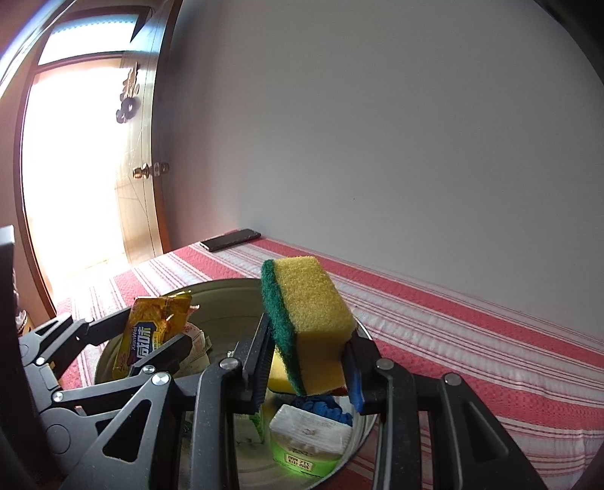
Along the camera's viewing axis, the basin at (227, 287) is 258 mm out.
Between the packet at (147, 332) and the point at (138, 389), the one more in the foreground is the point at (138, 389).
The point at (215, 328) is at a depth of 244 mm.
